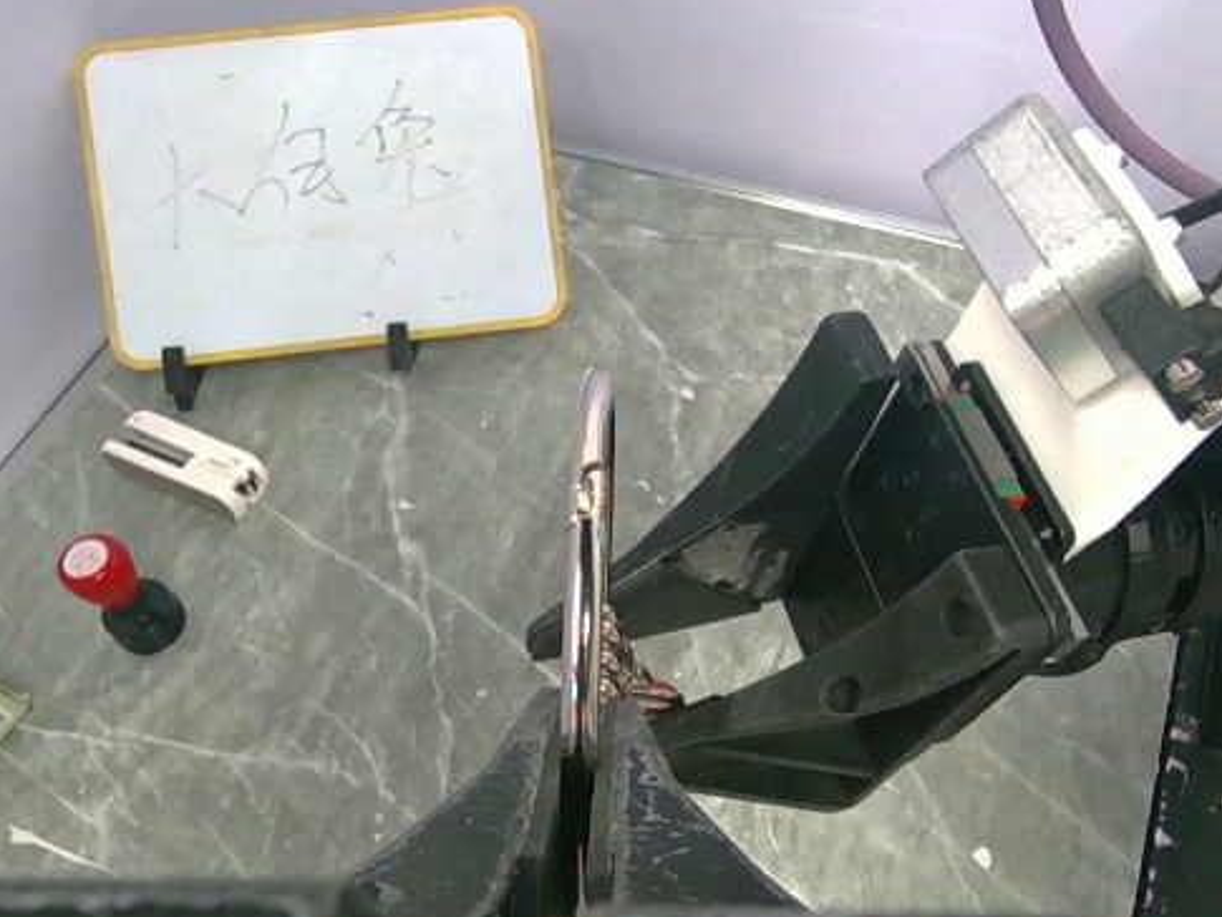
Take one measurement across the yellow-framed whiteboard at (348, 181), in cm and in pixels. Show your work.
Physical size ~ 29.9 cm
Edge pixels: (92, 210), (550, 160)
Size in the image = sqrt((550 - 92)**2 + (210 - 160)**2) = 461 px
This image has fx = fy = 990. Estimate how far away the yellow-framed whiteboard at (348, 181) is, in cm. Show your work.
Depth = focal length * physical size / size in the image = 990 * 29.9 / 461 = 64.2 cm
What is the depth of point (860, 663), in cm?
21.3
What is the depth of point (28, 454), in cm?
65.2
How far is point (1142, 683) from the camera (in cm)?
52.7
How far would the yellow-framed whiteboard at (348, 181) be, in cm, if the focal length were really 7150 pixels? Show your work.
Depth = focal length * physical size / size in the image = 7150 * 29.9 / 461 = 463.7 cm
